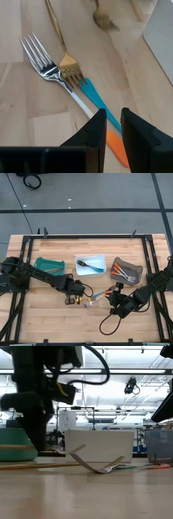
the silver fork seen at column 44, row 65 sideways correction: 86 mm to the left
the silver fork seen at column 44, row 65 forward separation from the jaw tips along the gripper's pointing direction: 108 mm
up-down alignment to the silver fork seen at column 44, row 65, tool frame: 11 mm up
